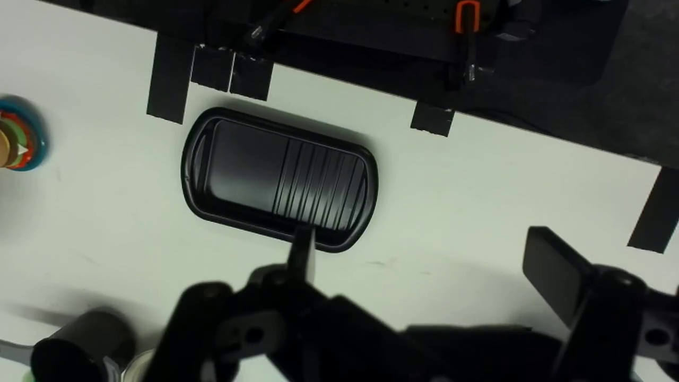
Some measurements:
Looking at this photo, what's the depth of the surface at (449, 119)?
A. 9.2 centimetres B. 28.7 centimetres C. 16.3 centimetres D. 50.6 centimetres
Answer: D
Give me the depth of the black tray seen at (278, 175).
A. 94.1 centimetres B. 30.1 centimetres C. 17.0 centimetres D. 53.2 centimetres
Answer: D
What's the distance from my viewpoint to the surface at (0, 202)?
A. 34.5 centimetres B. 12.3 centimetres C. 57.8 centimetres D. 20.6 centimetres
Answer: C
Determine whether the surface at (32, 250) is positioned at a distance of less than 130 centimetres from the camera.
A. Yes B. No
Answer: A
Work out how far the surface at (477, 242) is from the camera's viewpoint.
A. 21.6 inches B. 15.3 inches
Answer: A
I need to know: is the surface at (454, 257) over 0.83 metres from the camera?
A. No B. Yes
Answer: A
